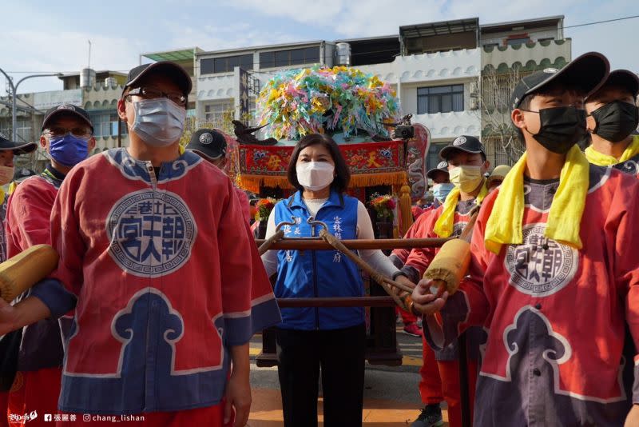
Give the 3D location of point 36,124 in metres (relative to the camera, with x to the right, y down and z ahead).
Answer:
(-17.46, -5.49, 33.03)

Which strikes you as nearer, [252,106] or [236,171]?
[236,171]

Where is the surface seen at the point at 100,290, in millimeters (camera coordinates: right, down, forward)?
(-758, 266, 1853)

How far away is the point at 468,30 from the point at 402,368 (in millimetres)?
24108

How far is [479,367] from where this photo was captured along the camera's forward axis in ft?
7.22

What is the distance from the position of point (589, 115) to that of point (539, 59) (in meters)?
24.3

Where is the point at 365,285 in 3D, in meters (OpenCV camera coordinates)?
(0.39, 0.62, 4.57)

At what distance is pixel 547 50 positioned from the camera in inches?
969

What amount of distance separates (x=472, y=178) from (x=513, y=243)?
2.21 meters

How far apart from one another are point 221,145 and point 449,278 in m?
2.66

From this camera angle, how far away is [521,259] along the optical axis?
2.00 meters

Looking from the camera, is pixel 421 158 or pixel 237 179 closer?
pixel 237 179

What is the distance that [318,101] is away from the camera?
563 cm

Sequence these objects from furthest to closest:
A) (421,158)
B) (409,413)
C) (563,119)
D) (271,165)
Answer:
(421,158), (271,165), (409,413), (563,119)

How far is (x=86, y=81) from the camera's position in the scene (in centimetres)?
3281

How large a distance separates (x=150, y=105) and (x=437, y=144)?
80.8 ft

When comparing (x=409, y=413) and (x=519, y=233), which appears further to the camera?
(x=409, y=413)

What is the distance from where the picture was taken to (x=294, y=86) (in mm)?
5797

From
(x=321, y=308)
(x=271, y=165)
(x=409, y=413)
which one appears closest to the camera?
(x=321, y=308)

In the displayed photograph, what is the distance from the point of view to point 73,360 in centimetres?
185

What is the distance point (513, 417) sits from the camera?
1.94 m

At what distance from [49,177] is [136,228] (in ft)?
4.53

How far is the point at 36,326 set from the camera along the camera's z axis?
8.96 ft
